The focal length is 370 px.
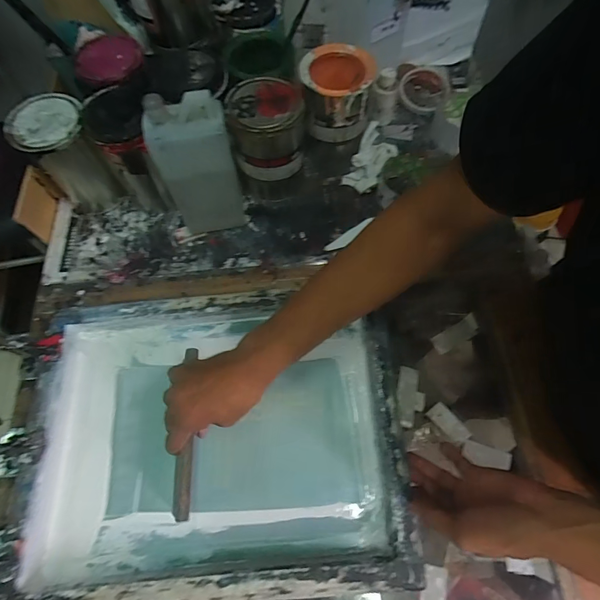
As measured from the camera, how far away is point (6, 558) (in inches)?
15.77

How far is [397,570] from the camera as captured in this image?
15.18 inches

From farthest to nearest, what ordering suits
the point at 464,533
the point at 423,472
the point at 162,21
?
the point at 162,21 → the point at 423,472 → the point at 464,533

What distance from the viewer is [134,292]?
568 millimetres

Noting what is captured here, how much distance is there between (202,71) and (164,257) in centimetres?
27.7

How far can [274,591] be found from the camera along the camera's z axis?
0.384 m

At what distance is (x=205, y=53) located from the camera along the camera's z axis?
544 mm

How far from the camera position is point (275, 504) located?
44.8 cm

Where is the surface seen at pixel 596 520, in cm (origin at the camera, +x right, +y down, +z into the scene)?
(23.9, 17.8, 30.0)

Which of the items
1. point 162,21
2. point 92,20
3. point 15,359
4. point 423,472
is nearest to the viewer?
point 423,472

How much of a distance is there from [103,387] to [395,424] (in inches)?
15.25

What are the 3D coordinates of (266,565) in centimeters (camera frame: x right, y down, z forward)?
(-3.8, 30.0, 42.0)

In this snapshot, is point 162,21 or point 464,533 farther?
point 162,21

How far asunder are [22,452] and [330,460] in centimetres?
36.9

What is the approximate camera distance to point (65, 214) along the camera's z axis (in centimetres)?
62.8

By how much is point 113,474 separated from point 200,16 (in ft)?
2.127

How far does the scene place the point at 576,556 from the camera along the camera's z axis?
0.293 metres

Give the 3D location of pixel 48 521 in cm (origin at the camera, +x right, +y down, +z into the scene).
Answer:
(-29.0, 25.6, 42.9)

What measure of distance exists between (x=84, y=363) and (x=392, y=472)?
421mm

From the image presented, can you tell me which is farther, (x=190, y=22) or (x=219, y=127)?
(x=190, y=22)

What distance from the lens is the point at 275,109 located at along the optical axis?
1.654 feet

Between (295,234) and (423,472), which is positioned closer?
(423,472)

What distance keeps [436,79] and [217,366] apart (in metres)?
0.669
